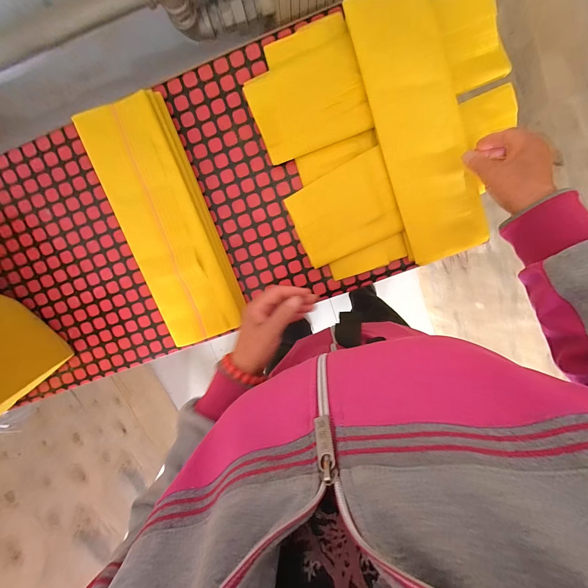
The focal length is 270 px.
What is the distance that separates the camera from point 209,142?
1.485 feet

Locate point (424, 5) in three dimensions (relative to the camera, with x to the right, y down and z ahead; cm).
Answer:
(17.7, -39.3, 37.1)

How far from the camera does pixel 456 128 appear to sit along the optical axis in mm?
392

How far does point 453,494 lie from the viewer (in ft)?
0.43

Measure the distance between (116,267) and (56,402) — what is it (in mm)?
613

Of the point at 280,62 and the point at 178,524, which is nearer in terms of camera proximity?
the point at 178,524

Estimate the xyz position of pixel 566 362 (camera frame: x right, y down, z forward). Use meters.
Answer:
(0.290, 0.073, 0.291)

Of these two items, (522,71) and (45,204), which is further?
(522,71)

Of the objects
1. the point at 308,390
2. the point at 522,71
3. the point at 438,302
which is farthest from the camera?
the point at 438,302

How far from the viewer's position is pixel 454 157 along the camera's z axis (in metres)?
0.39

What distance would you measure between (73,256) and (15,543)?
2.126 ft

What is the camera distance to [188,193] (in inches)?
16.39

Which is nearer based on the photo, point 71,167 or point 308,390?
point 308,390

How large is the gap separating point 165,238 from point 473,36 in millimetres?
531

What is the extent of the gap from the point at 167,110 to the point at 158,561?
538mm

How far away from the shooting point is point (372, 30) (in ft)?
1.22

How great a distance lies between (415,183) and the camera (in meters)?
0.40

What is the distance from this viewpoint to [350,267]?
44.9cm

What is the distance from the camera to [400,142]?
396 millimetres

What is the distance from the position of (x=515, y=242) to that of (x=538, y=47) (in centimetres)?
44.5

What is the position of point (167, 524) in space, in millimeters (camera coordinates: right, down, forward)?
(-79, 145, 172)

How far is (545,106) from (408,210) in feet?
1.26

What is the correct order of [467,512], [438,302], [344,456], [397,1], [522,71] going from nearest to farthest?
[467,512] < [344,456] < [397,1] < [522,71] < [438,302]
